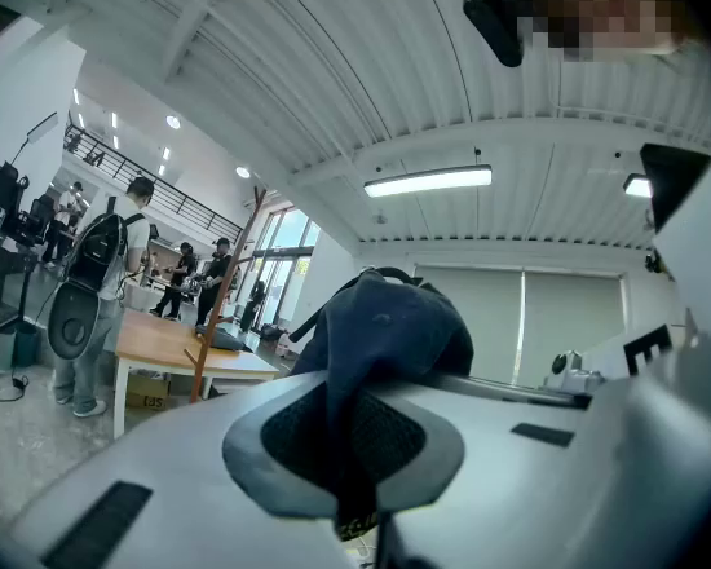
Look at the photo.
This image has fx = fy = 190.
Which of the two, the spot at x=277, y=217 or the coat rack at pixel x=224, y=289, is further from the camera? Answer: The spot at x=277, y=217.
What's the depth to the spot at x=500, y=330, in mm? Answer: About 2582 mm.
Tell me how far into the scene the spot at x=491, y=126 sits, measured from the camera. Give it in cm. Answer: About 110.9 cm.
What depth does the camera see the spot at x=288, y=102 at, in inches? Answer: About 50.8 in.
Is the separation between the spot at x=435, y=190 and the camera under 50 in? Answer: No.
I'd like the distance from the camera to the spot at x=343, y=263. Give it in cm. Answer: About 392.5 cm.
